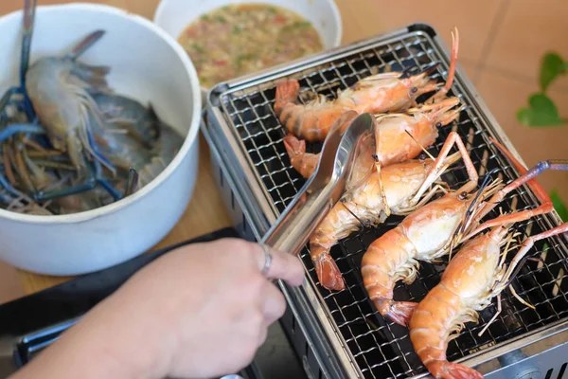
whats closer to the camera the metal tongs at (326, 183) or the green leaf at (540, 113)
The nearer one is the metal tongs.
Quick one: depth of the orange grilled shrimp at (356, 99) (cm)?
It's 93.8 cm away.
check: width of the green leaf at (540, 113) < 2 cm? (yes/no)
no
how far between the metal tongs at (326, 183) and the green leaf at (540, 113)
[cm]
That's roughly 34.7 cm.
